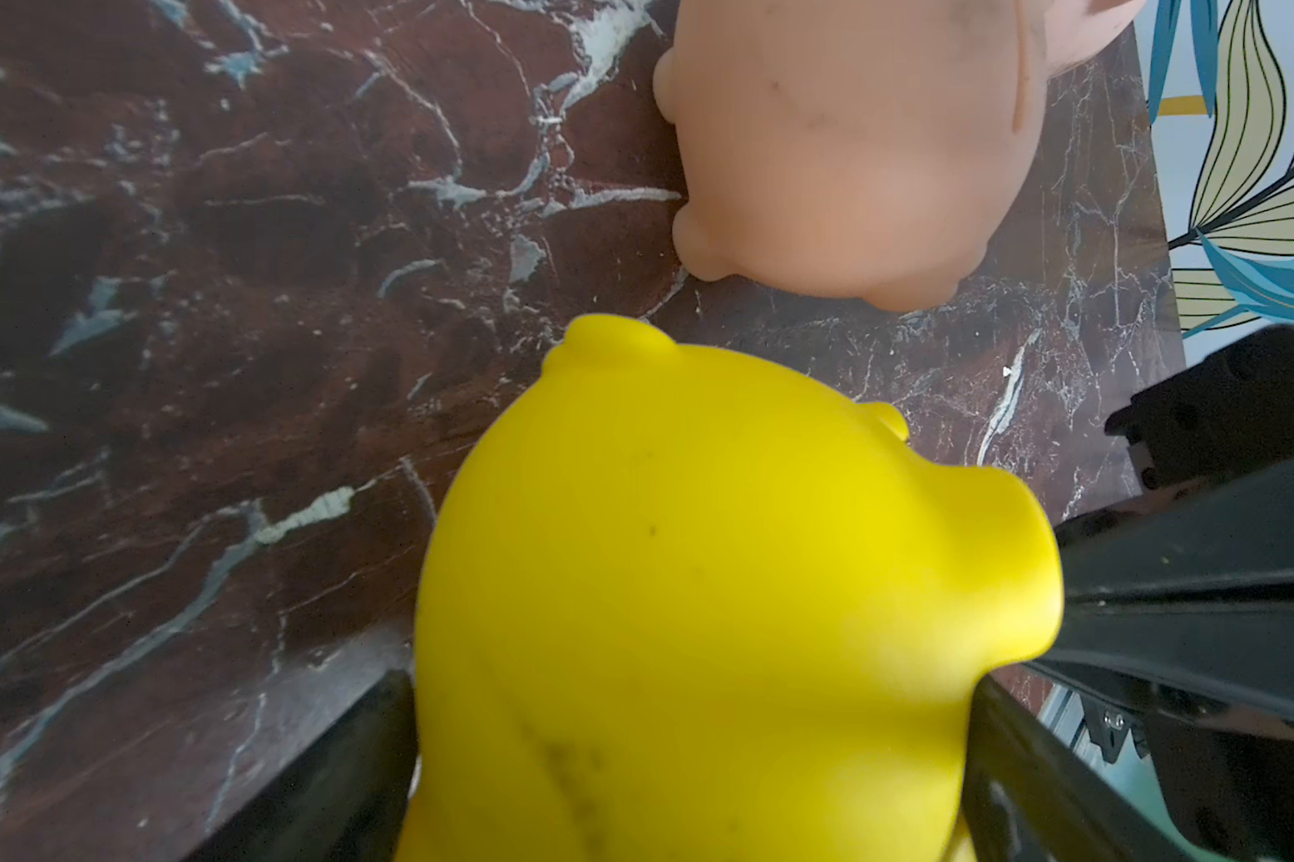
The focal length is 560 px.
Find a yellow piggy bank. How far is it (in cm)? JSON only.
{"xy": [728, 597], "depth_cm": 7.3}
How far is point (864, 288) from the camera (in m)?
0.161
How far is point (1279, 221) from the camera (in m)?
0.521
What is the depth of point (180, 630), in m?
0.120
